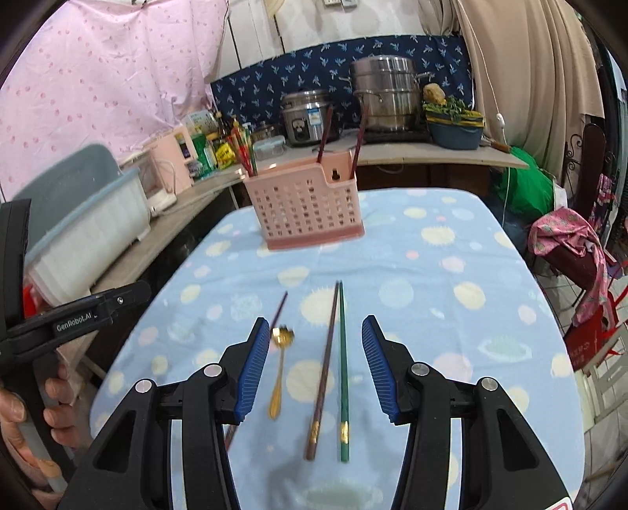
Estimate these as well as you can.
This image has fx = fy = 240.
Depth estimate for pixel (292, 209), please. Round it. About 0.41m.
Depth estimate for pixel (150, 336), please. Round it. About 0.34m.
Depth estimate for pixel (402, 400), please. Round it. About 0.06m.
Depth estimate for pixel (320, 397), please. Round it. About 0.22m.
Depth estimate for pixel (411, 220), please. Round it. About 0.44m.
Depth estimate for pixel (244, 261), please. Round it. About 0.45m.
